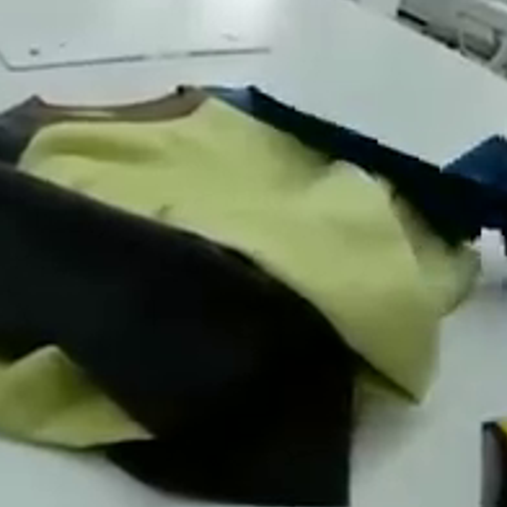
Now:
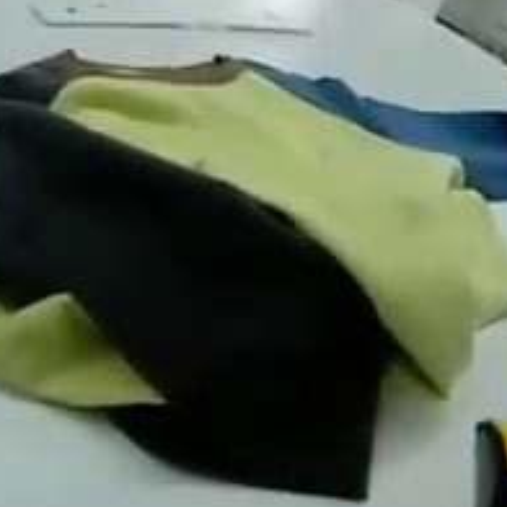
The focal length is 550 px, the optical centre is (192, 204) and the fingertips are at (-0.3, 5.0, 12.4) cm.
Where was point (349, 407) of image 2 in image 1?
[324, 423]
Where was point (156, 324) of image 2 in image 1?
[136, 366]
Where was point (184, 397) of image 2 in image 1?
[168, 429]
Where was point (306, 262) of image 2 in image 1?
[268, 297]
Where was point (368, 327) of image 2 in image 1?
[333, 348]
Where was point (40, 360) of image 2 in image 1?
[35, 408]
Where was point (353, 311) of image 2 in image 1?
[316, 337]
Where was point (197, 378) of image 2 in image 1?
[178, 411]
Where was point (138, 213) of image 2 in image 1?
[111, 265]
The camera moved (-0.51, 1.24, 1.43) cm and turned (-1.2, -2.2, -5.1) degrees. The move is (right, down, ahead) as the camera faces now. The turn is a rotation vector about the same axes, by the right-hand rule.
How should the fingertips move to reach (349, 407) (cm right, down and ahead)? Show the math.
Match in image 1: (324, 423)
Lens distortion: too large to triangulate
Depth by eye ≈ 17.6 cm
Right of the camera ≈ 5.5 cm
Down from the camera ≈ 7.1 cm
Offset = (right, down, depth) − fingertips = (5.5, 7.1, 17.6) − (-0.3, 5.0, 12.4) = (5.8, 2.1, 5.2) cm
Between the fingers? no
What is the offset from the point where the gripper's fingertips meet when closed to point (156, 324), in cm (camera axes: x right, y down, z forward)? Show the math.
Match in image 1: (136, 366)
Lens distortion: too large to triangulate
Depth by eye ≈ 16.3 cm
Right of the camera = (x − centre x) × depth ÷ focal length = (156 − 192) × 16.3 ÷ 550 = -1.1 cm
Down from the camera = (y − centre y) × depth ÷ focal length = (324 − 204) × 16.3 ÷ 550 = 3.6 cm
Offset = (right, down, depth) − fingertips = (-1.1, 3.6, 16.3) − (-0.3, 5.0, 12.4) = (-0.8, -1.4, 3.9) cm
Between the fingers? no
